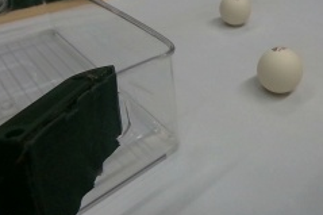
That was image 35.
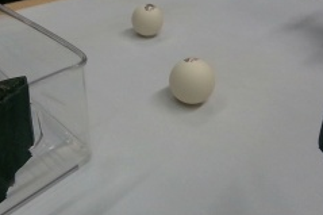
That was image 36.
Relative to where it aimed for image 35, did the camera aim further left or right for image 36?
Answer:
right
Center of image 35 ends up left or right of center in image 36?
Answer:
left
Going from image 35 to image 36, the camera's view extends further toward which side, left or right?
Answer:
right
